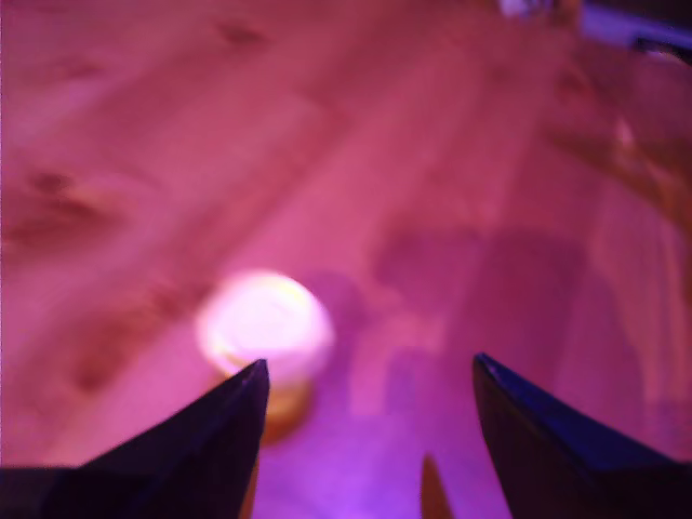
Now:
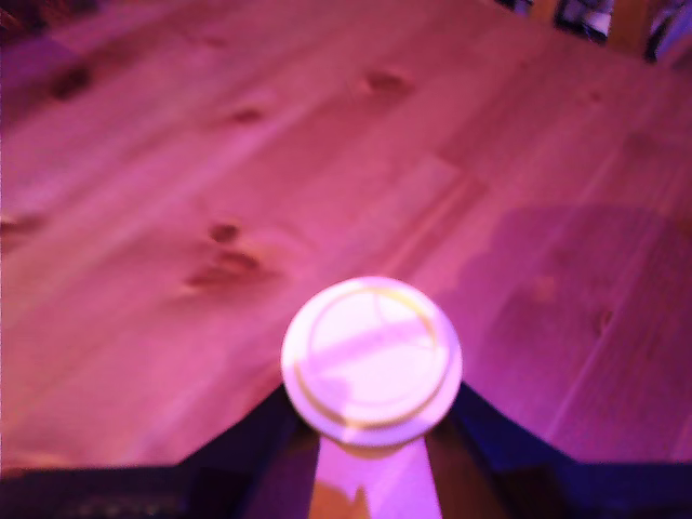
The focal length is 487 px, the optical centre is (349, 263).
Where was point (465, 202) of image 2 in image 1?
[329, 135]
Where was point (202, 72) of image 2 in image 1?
[33, 36]
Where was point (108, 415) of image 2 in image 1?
out of view
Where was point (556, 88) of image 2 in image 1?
[414, 33]
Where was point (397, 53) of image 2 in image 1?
[252, 10]
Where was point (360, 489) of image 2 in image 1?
hidden
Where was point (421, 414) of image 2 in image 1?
moved
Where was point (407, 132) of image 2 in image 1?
[265, 76]
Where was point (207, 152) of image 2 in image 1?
[33, 108]
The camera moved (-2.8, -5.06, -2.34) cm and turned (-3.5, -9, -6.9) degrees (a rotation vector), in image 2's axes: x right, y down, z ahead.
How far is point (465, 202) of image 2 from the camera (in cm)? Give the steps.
Same point in image 1: (329, 135)
Lens distortion: small
Without the rotation = (329, 135) rotated by (3.5, 9, 6.9) degrees = (424, 105)
Parallax in y = 105 - 202 = -97 px
Pixels from centre = 105 - 263 = -158 px
Depth = (focal length * move down - pixels from centre * move ahead) / parallax = (487 * (-5.06) - (-158) * (-2.34)) / (-97) = (-2464.22 - 369.72) / (-97) = -2833.94 / (-97) = 29.2 cm
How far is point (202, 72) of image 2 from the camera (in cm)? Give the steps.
Same point in image 1: (33, 36)
Lens distortion: small
Without the rotation = (33, 36) rotated by (3.5, 9, 6.9) degrees = (153, -12)
Parallax in y = -12 - 72 = -84 px
Pixels from centre = -12 - 263 = -275 px
Depth = (focal length * move down - pixels from centre * move ahead) / parallax = (487 * (-5.06) - (-275) * (-2.34)) / (-84) = (-2464.22 - 643.5) / (-84) = -3107.72 / (-84) = 37.0 cm
